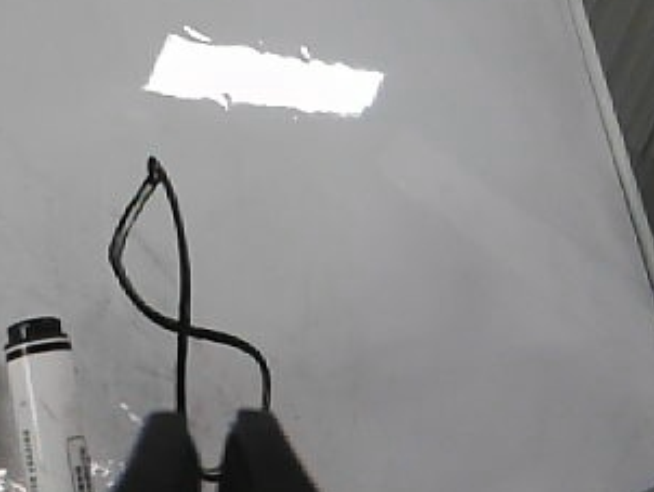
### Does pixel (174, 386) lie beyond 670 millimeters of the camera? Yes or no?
no

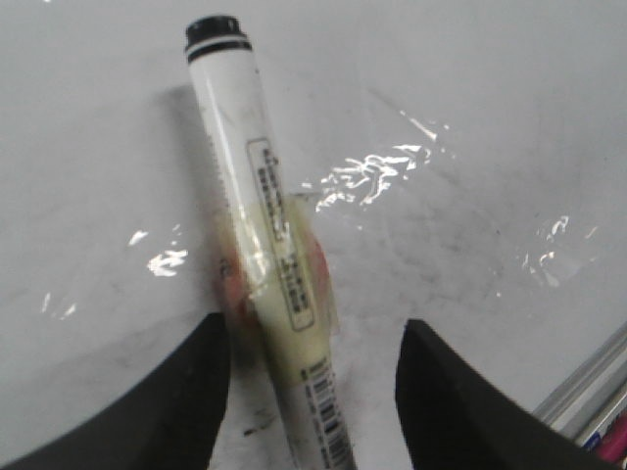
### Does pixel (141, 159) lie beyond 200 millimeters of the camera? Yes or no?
no

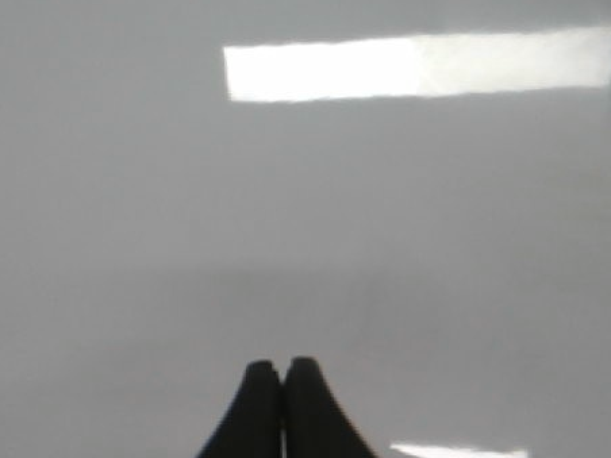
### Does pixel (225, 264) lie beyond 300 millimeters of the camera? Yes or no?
no

